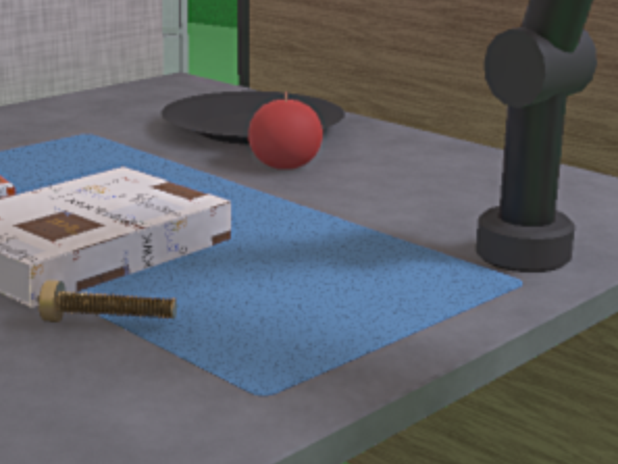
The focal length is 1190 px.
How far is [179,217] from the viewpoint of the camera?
978 millimetres

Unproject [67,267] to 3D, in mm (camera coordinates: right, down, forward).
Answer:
(-183, 27, 900)

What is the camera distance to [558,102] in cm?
94.1

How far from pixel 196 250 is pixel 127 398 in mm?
264

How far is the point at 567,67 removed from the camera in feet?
3.030

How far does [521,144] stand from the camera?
3.123ft

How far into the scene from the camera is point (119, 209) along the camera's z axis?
3.260ft

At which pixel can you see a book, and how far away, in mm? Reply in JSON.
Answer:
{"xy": [78, 232], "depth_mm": 939}

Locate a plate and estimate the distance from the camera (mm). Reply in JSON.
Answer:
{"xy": [238, 113], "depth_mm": 1430}

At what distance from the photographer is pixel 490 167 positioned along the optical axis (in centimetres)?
125.2

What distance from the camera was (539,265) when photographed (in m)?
0.965

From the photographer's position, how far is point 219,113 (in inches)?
55.97

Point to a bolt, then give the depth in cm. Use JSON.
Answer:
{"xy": [98, 304], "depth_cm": 84.8}

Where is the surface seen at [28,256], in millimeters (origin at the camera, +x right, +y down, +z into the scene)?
(-210, 19, 886)
